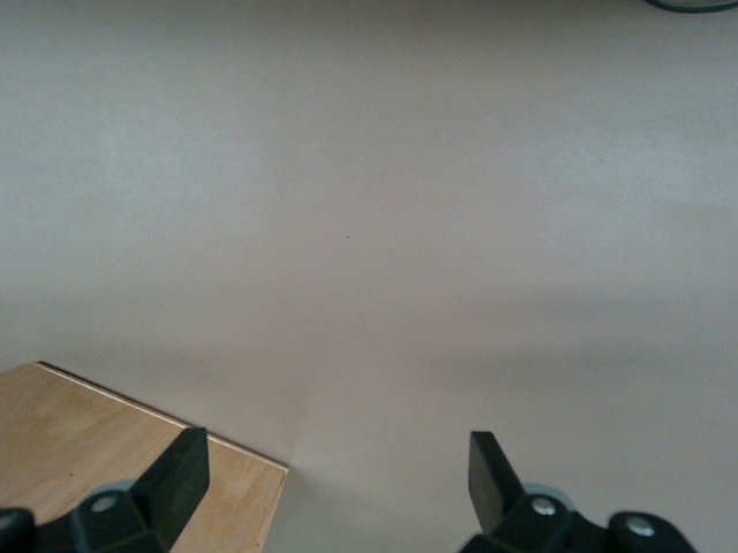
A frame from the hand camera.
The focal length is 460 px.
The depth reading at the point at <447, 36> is 51.0 cm.
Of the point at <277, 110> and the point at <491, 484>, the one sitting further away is the point at <277, 110>.
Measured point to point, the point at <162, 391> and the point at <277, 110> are 40.2 cm apart.
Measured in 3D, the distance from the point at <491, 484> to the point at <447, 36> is 51.0 cm.
